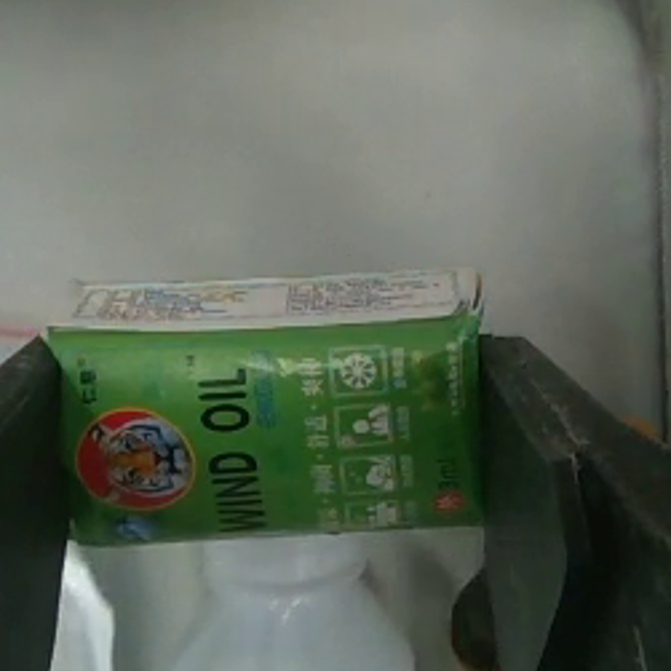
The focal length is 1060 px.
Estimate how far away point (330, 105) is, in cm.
20.2
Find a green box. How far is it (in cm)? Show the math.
Pixel: (284, 405)
Opposite edges: (262, 280), (275, 531)
Size in pixels = √((275 - 262)² + (531 - 280)²) = 251 px
Physical size ≈ 3.2 cm
Distance = focal length × physical size / size in pixels = 1060 × 3.2 / 251 = 13.5 cm
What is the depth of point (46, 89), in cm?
20.8
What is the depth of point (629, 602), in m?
0.074
